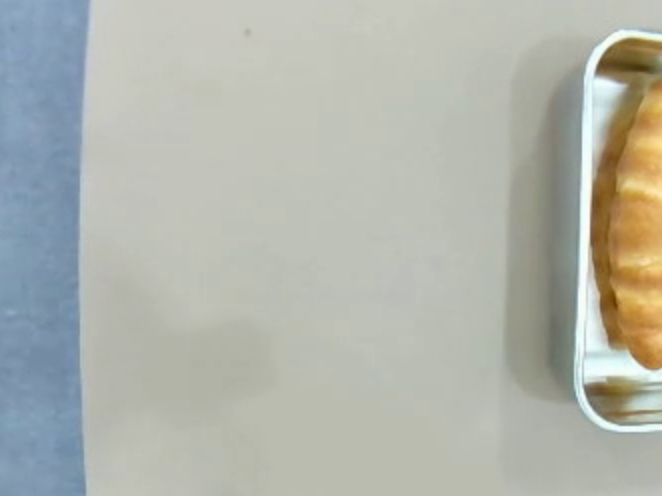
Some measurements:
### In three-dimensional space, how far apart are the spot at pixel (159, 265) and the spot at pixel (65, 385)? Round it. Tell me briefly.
37 in

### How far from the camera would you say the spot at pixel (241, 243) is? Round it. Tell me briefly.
That's 14 in.

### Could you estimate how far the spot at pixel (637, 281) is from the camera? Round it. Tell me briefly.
Roughly 13 in from the viewpoint.

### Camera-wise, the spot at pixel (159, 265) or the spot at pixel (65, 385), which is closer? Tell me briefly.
The spot at pixel (159, 265) sits closer.

